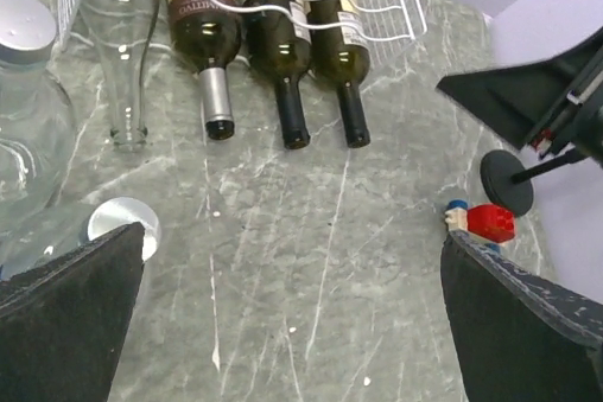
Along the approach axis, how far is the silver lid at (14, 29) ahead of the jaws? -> 4.7 inches
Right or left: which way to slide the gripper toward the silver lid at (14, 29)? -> Left
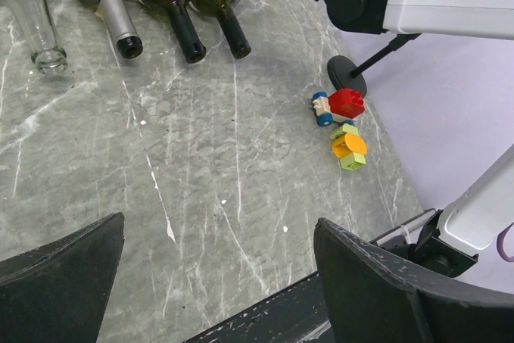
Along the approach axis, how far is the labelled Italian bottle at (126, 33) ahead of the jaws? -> 11.1 inches
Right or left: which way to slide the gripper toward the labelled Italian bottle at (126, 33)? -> Left
